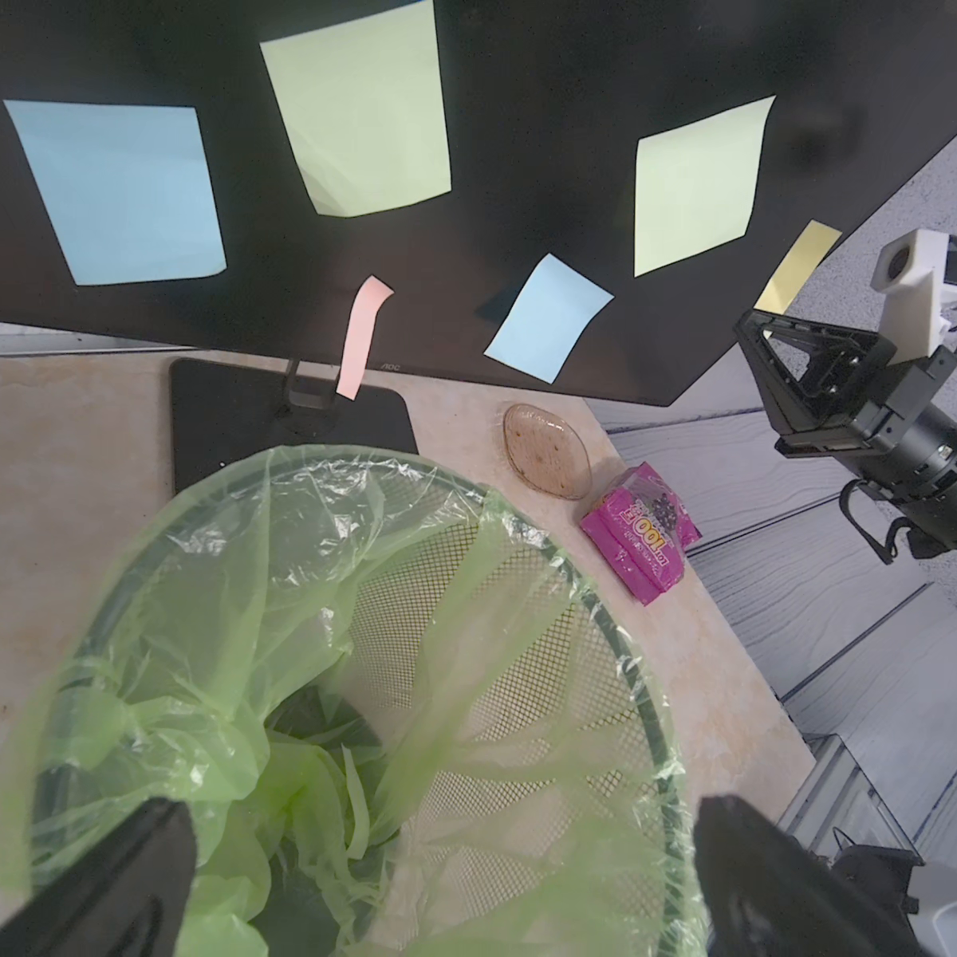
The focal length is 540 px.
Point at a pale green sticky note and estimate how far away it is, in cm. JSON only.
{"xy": [352, 74], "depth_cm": 23.5}
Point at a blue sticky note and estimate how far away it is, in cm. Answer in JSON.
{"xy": [118, 161], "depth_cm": 24.3}
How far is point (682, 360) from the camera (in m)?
0.490
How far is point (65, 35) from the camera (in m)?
0.204
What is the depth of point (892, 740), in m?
0.675
